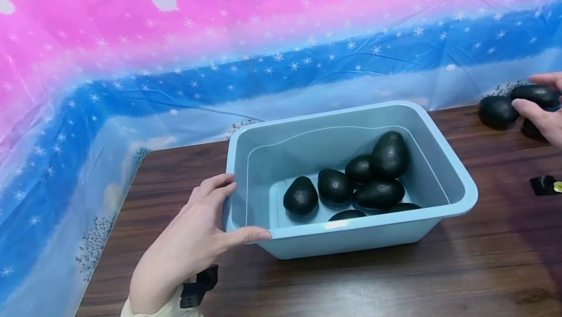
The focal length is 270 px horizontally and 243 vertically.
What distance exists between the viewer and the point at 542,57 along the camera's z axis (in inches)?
21.81

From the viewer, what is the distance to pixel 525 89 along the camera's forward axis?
590mm

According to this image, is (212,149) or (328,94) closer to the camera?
(328,94)

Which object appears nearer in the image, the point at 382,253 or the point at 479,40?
the point at 382,253

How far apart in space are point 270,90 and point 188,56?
18.3 cm

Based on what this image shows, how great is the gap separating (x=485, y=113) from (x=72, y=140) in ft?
2.890

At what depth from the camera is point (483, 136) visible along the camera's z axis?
1.884ft

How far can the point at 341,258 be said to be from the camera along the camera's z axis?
0.472m

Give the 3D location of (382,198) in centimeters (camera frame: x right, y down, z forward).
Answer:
(17.6, 7.7, 46.3)

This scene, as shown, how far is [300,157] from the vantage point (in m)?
0.585

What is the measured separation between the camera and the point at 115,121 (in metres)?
0.669

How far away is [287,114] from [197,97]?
209mm

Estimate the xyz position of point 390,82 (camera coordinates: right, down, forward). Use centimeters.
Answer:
(25.0, -19.2, 60.5)

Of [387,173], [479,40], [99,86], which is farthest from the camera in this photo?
[99,86]

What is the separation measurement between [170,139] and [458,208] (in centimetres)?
63.6

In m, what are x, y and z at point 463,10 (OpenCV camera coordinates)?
(0.345, -0.309, 0.490)

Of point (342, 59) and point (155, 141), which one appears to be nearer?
point (342, 59)

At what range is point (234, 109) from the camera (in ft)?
2.128

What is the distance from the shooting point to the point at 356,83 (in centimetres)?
60.6

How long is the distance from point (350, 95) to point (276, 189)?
29.9 cm

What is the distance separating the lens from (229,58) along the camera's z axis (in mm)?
545

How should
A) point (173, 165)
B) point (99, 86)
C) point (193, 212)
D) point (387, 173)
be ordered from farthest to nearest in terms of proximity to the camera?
point (173, 165), point (99, 86), point (387, 173), point (193, 212)

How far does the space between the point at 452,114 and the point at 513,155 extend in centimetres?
15.9
